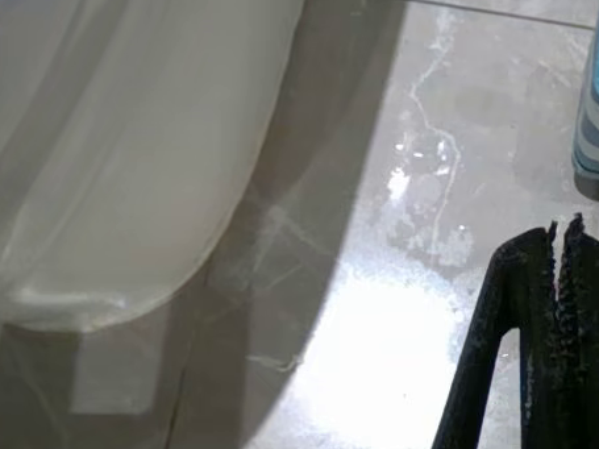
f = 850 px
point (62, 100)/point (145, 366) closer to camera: Point (62, 100).
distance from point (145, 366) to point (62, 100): 13.5 in.
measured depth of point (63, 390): 27.4 in.
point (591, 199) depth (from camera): 25.4 in.
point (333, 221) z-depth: 26.8 in.
